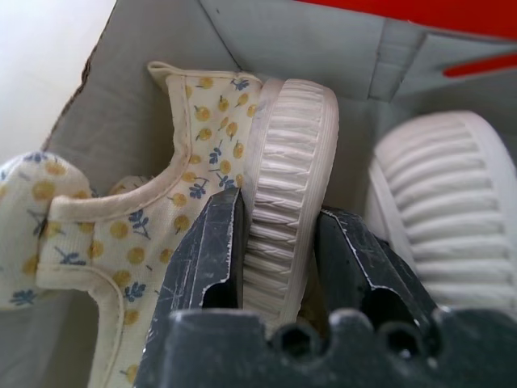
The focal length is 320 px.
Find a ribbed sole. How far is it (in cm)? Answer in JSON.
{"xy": [293, 137], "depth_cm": 9.2}
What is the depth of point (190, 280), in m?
0.06
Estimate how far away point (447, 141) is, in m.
0.08
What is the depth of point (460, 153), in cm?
7.6
